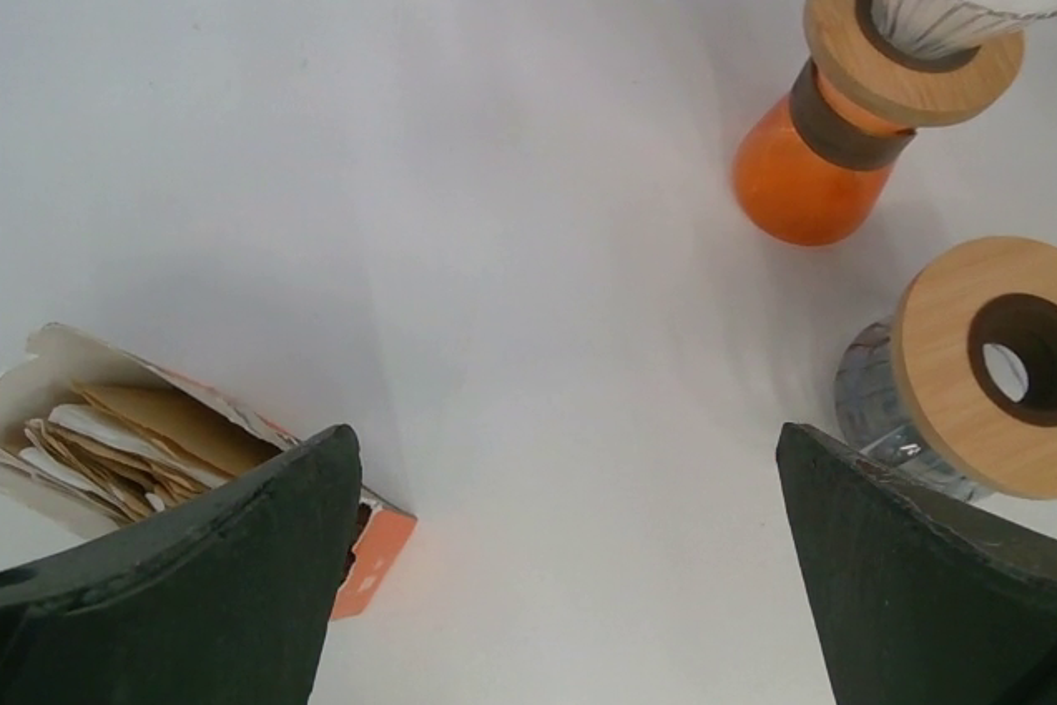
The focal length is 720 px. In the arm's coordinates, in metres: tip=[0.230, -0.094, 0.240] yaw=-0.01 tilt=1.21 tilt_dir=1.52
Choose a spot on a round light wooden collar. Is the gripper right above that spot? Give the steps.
Round light wooden collar: pixel (1051, 444)
Spot straight below the gripper: (530, 534)
Error right in the image ~ 0.216 m
Error up in the image ~ 0.029 m
Image right, in the arm's axes = (cos(yaw), sin(yaw)) = (cos(-0.01), sin(-0.01)) = (1.000, -0.010)
Image up, in the arm's axes = (-sin(yaw), cos(yaw)) = (0.010, 1.000)
Move = error right * image right + error up * image up = 0.216 * (1.000, -0.010) + 0.029 * (0.010, 1.000) = (0.216, 0.027) m
Target = tip + move = (0.230, -0.094) + (0.216, 0.027) = (0.446, -0.067) m
Distance to move = sqrt(0.216**2 + 0.027**2) = 0.218 m
Lined up (within 0.02 m)? 0.218 >= 0.02, so no
